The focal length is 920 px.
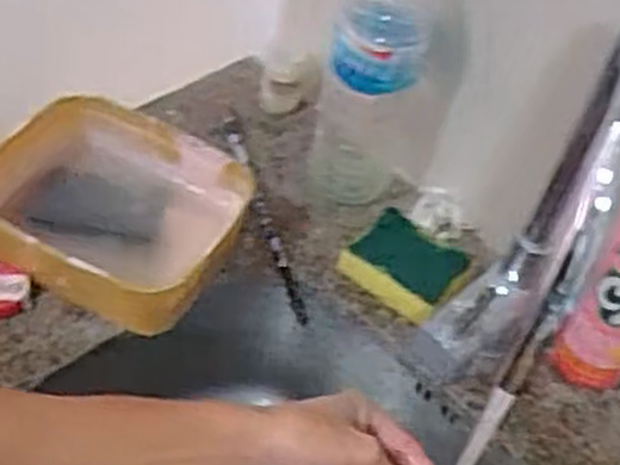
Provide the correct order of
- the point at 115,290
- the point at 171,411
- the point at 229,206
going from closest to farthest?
the point at 171,411, the point at 115,290, the point at 229,206

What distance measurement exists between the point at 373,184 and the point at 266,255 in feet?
0.41

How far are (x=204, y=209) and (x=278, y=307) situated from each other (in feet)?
0.35

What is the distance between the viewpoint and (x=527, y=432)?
0.70 m

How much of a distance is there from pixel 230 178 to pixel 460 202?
0.21m

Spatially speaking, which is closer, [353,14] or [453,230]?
[353,14]

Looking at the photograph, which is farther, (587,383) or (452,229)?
(452,229)

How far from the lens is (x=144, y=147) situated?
0.80 metres

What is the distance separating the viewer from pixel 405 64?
717 mm

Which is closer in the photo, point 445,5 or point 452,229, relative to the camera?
point 445,5

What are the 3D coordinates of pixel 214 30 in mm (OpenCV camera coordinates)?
(-119, -251, 1145)

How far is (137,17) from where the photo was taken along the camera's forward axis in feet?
3.89

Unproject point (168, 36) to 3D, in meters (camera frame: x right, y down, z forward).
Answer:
(-0.180, -0.250, 1.179)

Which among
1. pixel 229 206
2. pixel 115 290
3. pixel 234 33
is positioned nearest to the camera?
pixel 115 290

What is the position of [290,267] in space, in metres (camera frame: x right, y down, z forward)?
(-0.017, 0.030, 0.782)

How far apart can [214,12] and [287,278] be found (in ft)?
1.57

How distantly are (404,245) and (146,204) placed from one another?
22.7 centimetres

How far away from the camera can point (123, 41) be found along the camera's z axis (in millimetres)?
1218

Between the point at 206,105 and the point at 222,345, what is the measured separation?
0.25m

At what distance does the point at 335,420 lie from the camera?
54.0cm

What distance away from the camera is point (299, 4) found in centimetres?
104.8

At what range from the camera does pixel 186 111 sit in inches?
36.35

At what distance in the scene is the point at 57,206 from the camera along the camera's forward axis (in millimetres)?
796
